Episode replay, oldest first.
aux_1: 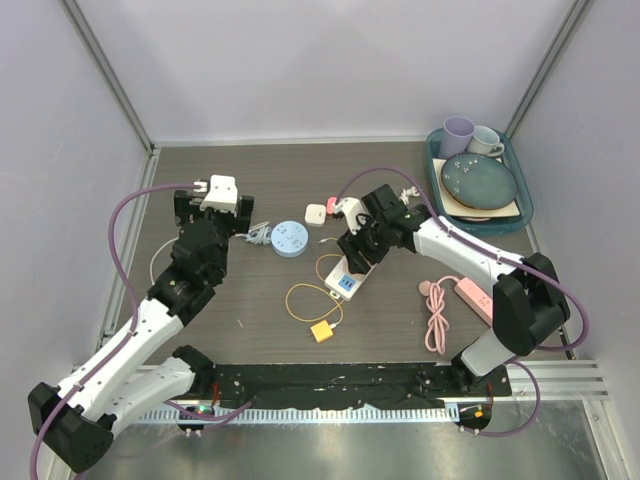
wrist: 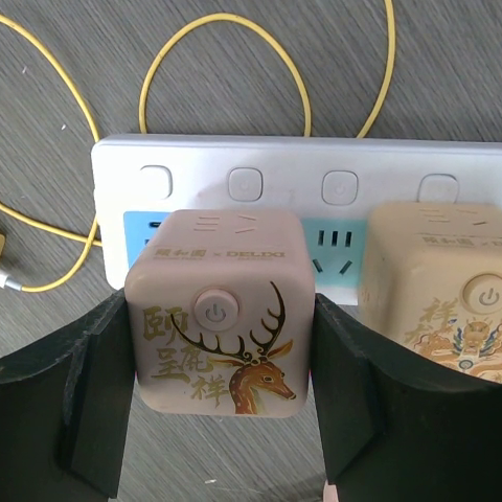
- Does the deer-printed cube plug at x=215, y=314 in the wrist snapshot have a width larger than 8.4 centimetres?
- no
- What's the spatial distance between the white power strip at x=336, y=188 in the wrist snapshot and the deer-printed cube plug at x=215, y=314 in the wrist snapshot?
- approx. 9.2 centimetres
